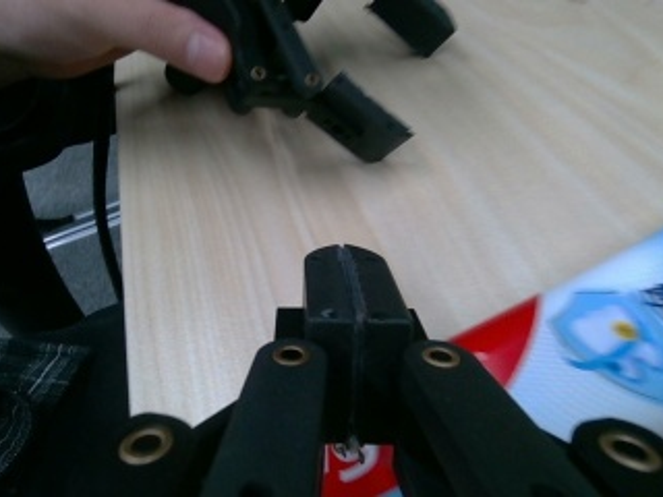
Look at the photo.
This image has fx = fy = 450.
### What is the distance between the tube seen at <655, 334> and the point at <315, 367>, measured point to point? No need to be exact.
10 cm

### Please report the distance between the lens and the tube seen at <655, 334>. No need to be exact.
12 cm

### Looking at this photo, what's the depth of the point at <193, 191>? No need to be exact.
21 cm

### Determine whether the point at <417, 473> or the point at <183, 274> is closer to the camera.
The point at <417, 473>

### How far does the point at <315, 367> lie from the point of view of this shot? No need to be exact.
7 cm

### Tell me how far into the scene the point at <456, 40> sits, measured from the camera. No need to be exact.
25 cm

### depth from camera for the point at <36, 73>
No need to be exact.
21 cm

